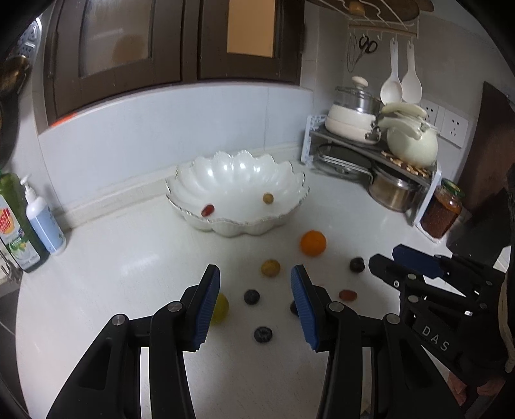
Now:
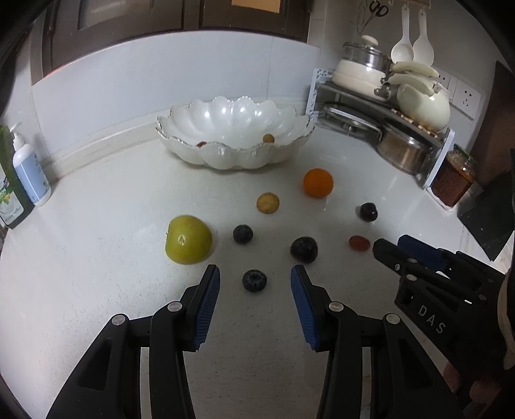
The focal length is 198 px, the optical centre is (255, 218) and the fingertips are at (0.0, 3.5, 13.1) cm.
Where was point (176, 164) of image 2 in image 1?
[185, 226]
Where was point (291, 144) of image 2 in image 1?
[289, 212]
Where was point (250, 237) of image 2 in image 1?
[257, 299]
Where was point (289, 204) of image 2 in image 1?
[288, 264]
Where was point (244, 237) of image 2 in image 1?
[253, 300]
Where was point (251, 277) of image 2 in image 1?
[260, 332]
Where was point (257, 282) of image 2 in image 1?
[265, 336]
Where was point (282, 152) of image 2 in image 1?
[282, 220]
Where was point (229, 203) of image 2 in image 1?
[237, 268]
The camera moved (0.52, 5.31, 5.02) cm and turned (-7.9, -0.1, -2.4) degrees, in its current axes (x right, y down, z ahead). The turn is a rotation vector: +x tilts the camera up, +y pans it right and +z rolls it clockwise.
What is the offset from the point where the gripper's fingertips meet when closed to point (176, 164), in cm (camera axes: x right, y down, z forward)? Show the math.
Match in image 1: (185, 226)
Lens distortion: too large to triangulate
Depth by eye ≈ 31.9 cm
Right of the camera ≈ -13.9 cm
Down from the camera ≈ -9.5 cm
Offset = (right, down, depth) − fingertips = (-13.9, -9.5, 31.9) − (0.0, 3.5, 13.1) = (-13.9, -13.0, 18.8) cm
Between the fingers? no
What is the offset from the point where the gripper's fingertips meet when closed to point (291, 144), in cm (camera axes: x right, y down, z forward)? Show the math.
Match in image 1: (289, 212)
Lens distortion: too large to triangulate
Depth by eye ≈ 26.0 cm
Right of the camera ≈ 5.1 cm
Down from the camera ≈ -10.3 cm
Offset = (right, down, depth) − fingertips = (5.1, -10.3, 26.0) − (0.0, 3.5, 13.1) = (5.1, -13.8, 12.9) cm
Between the fingers? no
